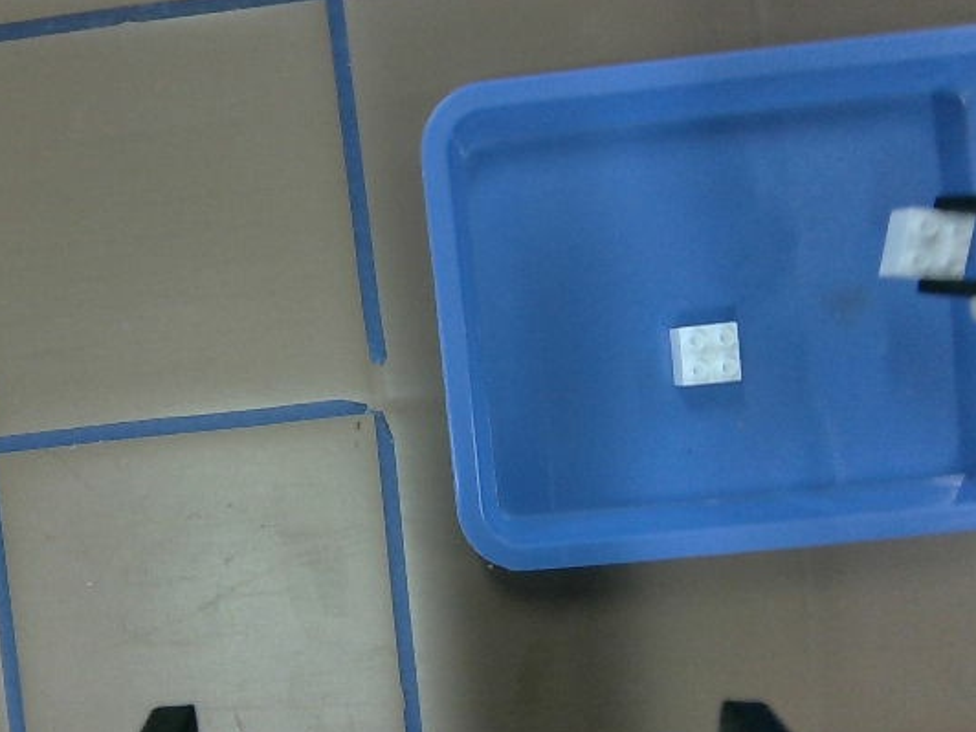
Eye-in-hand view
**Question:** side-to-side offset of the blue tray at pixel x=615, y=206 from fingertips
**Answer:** right: 110mm

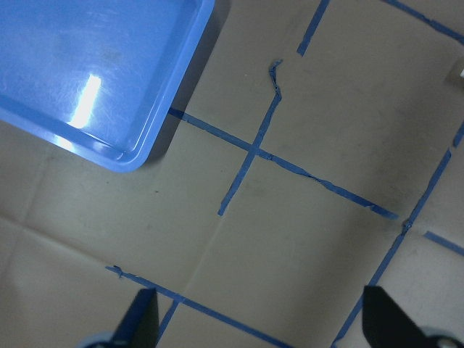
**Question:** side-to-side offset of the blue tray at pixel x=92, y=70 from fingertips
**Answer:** left: 196mm

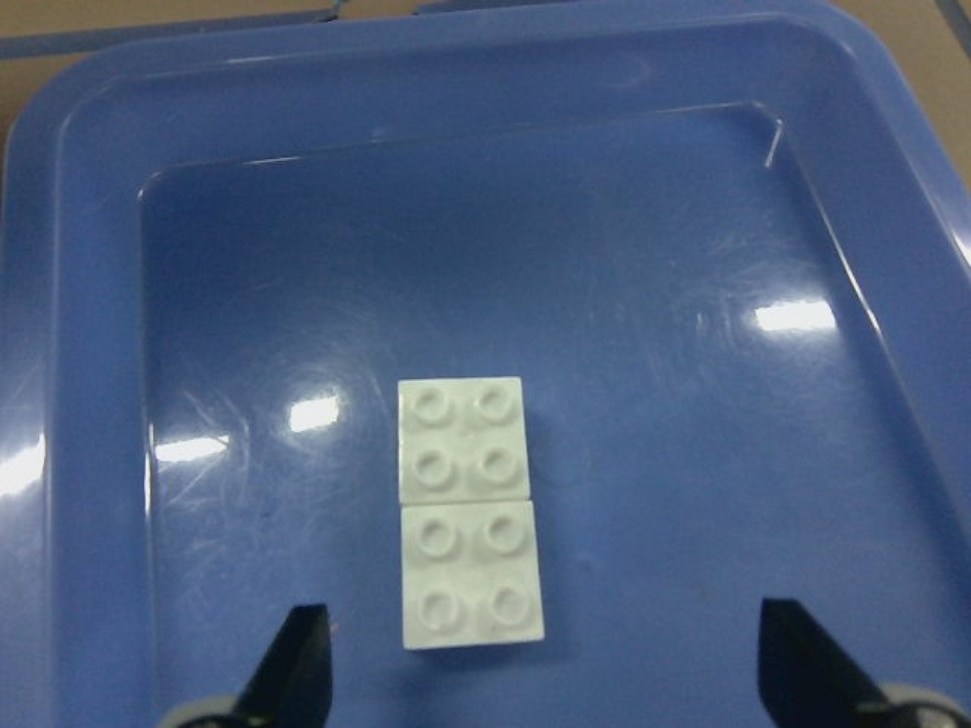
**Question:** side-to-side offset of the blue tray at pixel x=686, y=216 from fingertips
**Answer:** right: 55mm

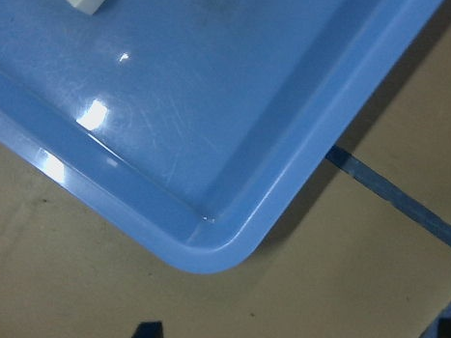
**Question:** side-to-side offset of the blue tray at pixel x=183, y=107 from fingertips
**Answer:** left: 61mm

